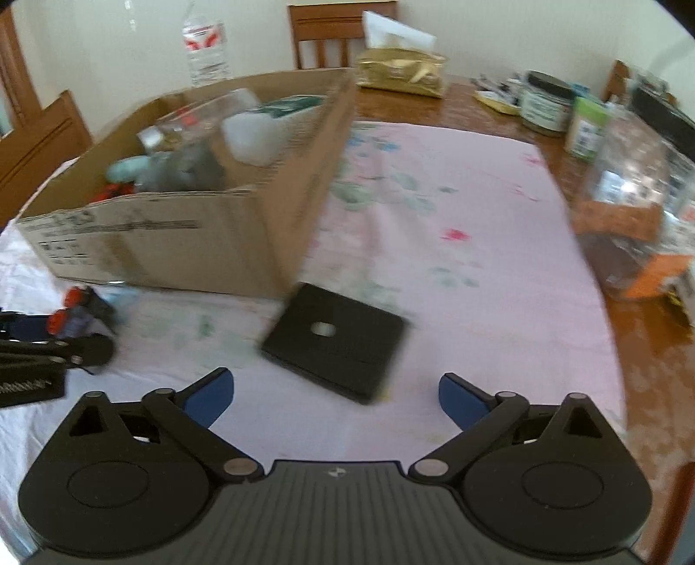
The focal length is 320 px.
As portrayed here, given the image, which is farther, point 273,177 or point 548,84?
point 548,84

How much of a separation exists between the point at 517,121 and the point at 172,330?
0.47 m

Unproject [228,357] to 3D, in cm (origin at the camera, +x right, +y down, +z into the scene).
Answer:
(-6.0, 3.2, 17.0)

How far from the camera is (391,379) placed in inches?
6.14

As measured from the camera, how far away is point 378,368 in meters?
0.15

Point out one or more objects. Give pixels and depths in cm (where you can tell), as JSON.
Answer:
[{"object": "pink floral cloth", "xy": [455, 225], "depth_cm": 21.8}, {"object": "water bottle", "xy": [206, 48]}, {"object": "large clear jar", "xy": [638, 183]}, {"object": "tissue pack", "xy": [400, 71], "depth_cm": 37.3}]

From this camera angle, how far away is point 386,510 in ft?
0.15

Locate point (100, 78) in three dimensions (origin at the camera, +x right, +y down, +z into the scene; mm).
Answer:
(-1197, -1115, 1013)

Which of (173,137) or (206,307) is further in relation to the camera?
(173,137)

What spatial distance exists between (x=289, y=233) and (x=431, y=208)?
0.12m

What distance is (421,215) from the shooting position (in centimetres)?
22.6

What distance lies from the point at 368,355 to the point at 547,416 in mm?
95

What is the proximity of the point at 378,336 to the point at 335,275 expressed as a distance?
0.05 m

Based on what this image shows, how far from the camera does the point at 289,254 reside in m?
0.17

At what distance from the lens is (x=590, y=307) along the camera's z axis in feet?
0.55

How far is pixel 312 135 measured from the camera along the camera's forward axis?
6.93 inches

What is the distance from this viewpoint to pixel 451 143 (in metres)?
0.29

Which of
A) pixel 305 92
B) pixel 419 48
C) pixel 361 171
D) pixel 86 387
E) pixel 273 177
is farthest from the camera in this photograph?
pixel 419 48
